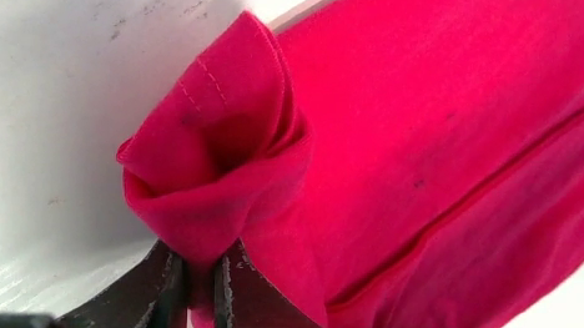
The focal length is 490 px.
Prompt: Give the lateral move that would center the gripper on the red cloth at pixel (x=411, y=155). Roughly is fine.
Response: 7cm to the right, roughly.

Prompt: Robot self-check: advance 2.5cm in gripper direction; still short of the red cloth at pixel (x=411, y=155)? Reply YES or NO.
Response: YES

